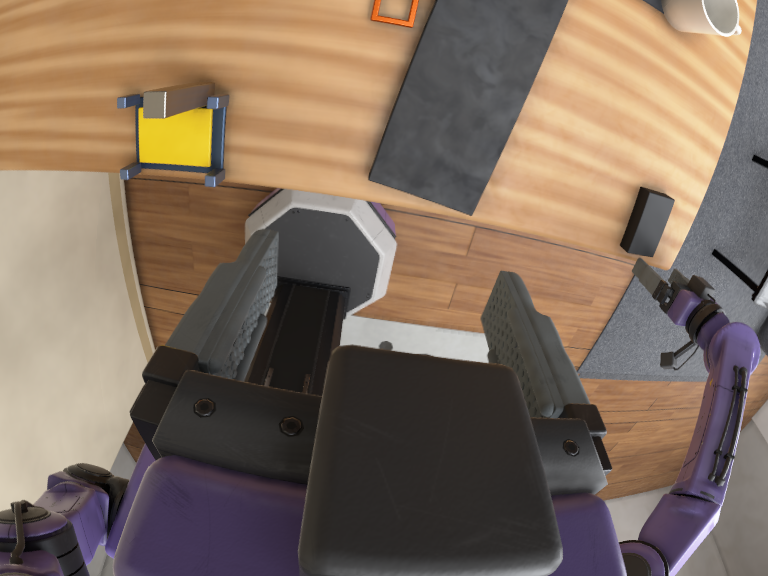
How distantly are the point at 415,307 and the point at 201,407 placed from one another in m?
1.487

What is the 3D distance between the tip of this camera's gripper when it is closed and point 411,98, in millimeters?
330

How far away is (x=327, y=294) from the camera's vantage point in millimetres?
1141

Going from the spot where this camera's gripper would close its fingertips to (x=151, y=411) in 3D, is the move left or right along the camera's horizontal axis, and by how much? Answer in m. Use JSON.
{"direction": "left", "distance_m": 0.054}

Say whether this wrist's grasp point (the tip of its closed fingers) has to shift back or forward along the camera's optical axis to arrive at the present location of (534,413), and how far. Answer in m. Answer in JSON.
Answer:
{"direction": "back", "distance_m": 0.055}

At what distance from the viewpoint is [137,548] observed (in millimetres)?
38

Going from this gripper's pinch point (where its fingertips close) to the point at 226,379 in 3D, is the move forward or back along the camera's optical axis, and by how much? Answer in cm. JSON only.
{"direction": "back", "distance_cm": 8.8}

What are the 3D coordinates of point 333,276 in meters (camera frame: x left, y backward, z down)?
(0.160, -1.158, -0.036)

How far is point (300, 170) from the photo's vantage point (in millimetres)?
472

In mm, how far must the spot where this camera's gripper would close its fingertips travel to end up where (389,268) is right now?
1046

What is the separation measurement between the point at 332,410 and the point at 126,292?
1698 millimetres

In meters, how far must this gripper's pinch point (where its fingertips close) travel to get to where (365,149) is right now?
0.349

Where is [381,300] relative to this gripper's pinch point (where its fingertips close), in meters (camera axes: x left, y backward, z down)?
(0.011, -1.360, 0.056)

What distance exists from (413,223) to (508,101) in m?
0.931

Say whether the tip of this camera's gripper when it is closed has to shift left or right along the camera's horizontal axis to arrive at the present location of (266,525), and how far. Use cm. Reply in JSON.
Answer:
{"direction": "left", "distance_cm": 2.0}

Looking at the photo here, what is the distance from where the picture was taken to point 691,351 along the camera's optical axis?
1760mm

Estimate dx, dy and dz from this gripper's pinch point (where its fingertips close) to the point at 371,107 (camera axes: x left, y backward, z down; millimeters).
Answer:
(17, -269, -223)

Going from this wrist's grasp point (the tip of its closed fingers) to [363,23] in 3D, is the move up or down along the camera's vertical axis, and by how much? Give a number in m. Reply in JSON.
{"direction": "up", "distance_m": 0.316}

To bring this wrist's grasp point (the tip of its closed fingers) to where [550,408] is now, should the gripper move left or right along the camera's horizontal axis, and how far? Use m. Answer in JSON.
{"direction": "right", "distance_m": 0.047}

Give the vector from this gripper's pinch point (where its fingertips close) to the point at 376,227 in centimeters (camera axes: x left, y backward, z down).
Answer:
(2.4, -95.0, -17.9)
